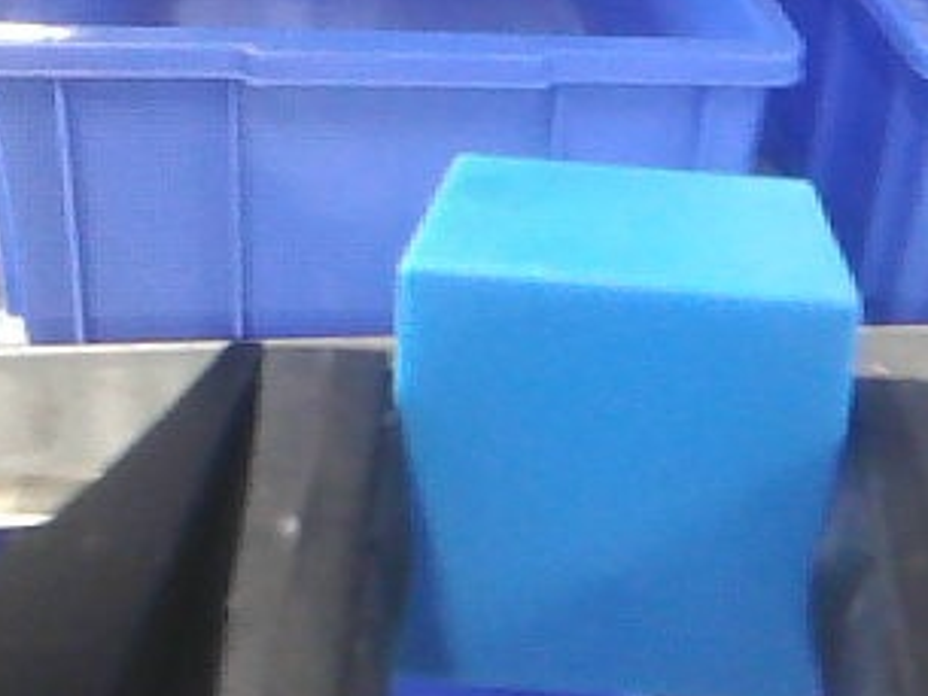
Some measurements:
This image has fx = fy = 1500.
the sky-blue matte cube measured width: 32 mm
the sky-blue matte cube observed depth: 105 mm
